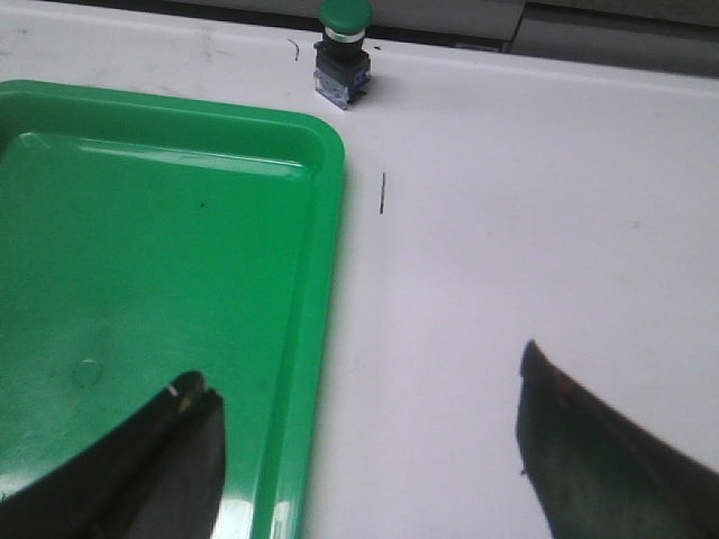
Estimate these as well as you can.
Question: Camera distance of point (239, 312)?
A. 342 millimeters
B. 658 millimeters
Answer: A

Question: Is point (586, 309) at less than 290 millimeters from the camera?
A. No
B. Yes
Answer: A

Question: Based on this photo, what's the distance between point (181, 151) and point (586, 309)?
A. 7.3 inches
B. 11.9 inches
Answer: B

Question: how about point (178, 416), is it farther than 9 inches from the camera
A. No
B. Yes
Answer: A

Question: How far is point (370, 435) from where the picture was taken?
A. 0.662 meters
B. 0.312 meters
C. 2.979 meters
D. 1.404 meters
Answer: B

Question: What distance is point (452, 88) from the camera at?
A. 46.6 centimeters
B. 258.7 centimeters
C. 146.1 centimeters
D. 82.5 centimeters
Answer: A

